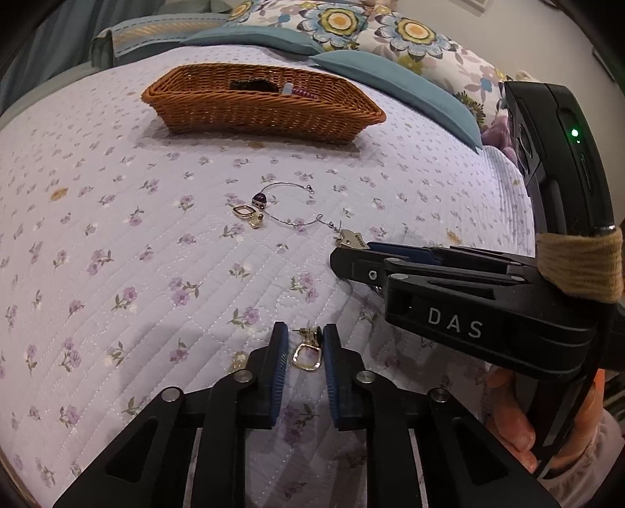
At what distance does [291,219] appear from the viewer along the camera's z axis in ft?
0.58

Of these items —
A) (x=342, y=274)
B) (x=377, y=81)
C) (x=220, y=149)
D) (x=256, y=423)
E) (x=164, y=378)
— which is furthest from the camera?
(x=377, y=81)

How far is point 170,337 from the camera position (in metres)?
0.10

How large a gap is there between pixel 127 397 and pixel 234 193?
0.517 feet

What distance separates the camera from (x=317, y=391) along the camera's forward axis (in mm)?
105

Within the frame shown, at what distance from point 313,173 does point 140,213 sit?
0.16 m

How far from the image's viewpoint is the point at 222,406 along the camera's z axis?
6.2 centimetres

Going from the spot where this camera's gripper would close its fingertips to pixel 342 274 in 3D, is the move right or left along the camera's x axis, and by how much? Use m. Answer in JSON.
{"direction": "right", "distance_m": 0.021}

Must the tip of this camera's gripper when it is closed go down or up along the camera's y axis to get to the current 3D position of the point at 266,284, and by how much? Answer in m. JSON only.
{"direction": "up", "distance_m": 0.025}

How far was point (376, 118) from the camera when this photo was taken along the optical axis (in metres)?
0.23

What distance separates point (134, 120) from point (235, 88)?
148 mm

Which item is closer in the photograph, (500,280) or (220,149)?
(500,280)

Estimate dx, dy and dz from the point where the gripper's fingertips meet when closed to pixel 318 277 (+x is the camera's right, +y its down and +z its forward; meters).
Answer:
(0.007, -0.029, 0.018)

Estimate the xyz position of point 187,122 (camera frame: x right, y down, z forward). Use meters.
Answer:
(-0.134, -0.162, 0.208)

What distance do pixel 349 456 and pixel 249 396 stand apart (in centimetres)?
6.3

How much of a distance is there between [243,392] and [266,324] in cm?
5.2

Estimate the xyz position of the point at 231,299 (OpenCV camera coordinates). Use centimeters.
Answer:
(-4.1, 1.7, 12.5)

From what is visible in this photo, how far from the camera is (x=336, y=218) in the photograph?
191mm

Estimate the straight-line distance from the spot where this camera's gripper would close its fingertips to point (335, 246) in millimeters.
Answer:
68

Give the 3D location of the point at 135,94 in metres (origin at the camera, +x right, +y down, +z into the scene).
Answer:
(-0.318, -0.319, 0.269)

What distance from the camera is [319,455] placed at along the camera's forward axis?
0.280 feet

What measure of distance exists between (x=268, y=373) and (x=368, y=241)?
5.28 inches

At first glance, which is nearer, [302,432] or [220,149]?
[302,432]

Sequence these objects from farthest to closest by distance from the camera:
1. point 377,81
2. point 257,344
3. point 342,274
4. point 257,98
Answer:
1. point 377,81
2. point 257,98
3. point 342,274
4. point 257,344

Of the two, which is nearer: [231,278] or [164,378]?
[164,378]

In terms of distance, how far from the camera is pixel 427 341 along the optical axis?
0.13 meters

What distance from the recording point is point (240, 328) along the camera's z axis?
116 millimetres
